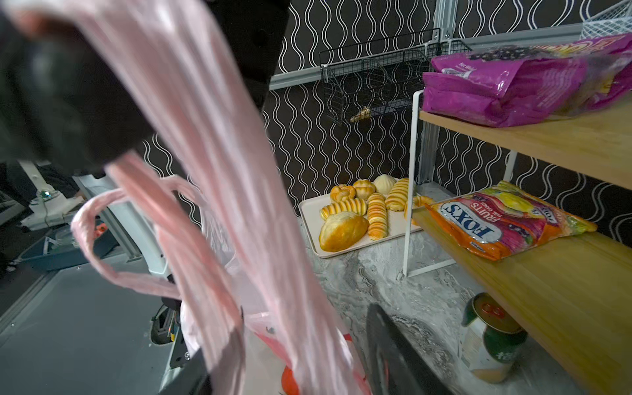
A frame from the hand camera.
### From the tips of the fingers, how far is it to the green can?
Estimated at 32.9 centimeters.

